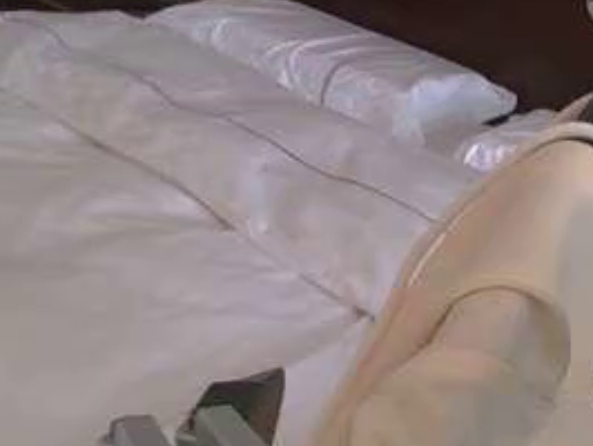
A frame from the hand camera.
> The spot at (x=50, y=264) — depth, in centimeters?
Close to 102.7 cm.
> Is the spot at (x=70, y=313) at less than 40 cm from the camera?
no
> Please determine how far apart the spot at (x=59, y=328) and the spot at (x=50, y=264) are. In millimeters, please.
~129 mm
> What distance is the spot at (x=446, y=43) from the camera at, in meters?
Estimated at 2.150 m.
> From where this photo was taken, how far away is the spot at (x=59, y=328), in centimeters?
92.0 cm from the camera.
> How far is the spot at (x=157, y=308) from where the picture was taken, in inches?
Depth: 38.8 in.
